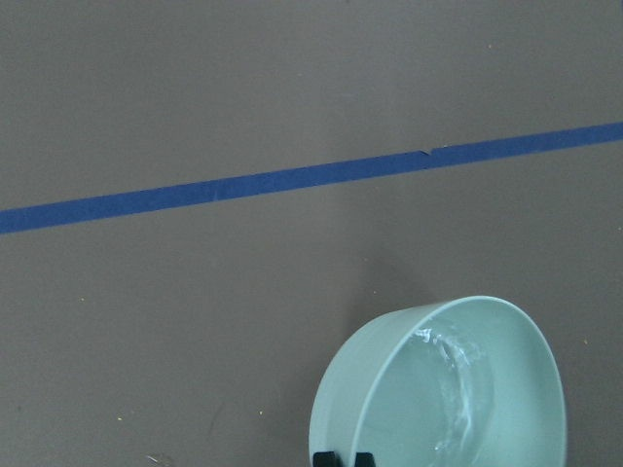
Prompt: In this picture, how far from the camera is the spot at <210, 215>? Measure in m.
Response: 0.214 meters.

Prompt: how far away is the spot at <260, 289> from the camera in this shot
Measure in m.
Response: 0.220 meters.

Prompt: I'm checking: the spot at <93, 431> further than 0.1 meters from the camera? (Y/N)
Response: Y.

